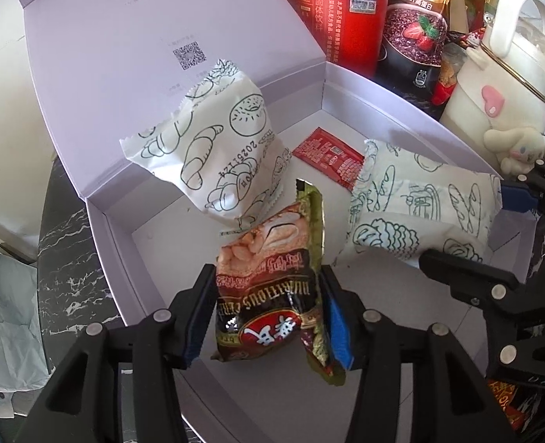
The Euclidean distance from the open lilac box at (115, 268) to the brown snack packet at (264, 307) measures 8 cm.
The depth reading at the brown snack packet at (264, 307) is 9 cm.
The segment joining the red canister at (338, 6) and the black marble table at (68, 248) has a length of 35 cm.
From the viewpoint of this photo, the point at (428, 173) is 10 cm away.
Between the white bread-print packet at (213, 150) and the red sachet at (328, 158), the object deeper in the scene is the red sachet.
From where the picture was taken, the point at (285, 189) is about 18 cm away.
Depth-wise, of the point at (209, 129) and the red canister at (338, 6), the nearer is the point at (209, 129).
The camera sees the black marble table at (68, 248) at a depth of 17 cm.
